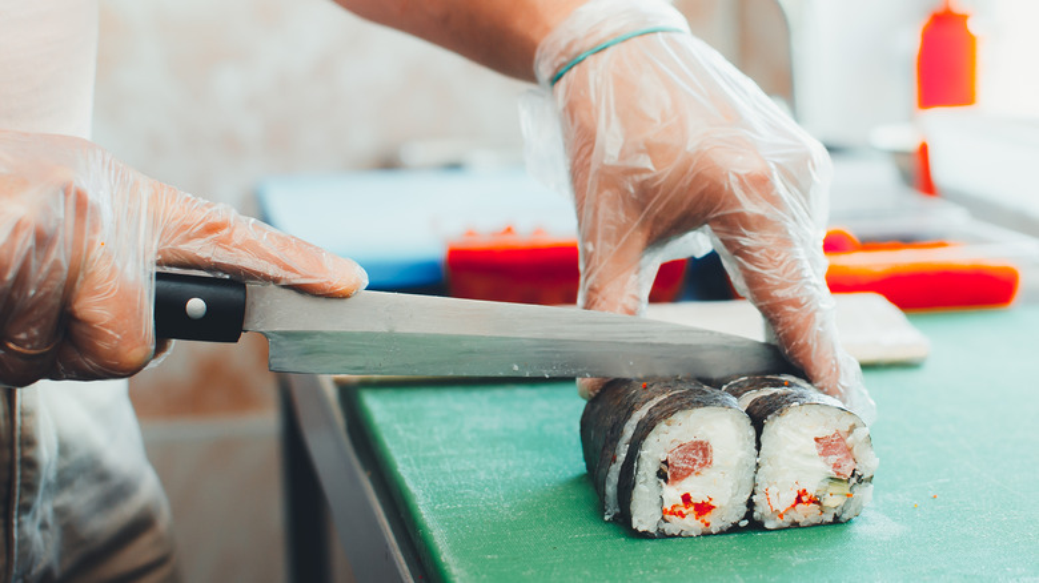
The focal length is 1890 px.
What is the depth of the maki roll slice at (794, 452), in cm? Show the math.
Endpoints: (722, 387), (859, 513)
Actual size ~ 6.8 cm
Apparent size = sqrt((859 - 722)**2 + (513 - 387)**2) = 186 px
Distance from the camera = focal length * actual size / apparent size = 1890 * 6.8 / 186 = 69.1 cm
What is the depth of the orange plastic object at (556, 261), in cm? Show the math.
Endpoints: (444, 259), (684, 277)
Actual size ~ 11.9 cm
Apparent size = sqrt((684 - 444)**2 + (277 - 259)**2) = 241 px
Distance from the camera = focal length * actual size / apparent size = 1890 * 11.9 / 241 = 93.3 cm
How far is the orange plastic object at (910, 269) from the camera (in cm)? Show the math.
Endpoints: (828, 266), (1018, 288)
Actual size ~ 9.9 cm
Apparent size = sqrt((1018 - 828)**2 + (288 - 266)**2) = 191 px
Distance from the camera = focal length * actual size / apparent size = 1890 * 9.9 / 191 = 98.0 cm
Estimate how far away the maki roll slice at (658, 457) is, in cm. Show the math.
Endpoints: (582, 453), (757, 453)
Actual size ~ 6.3 cm
Apparent size = 757 - 582 = 175 px
Distance from the camera = focal length * actual size / apparent size = 1890 * 6.3 / 175 = 68.0 cm
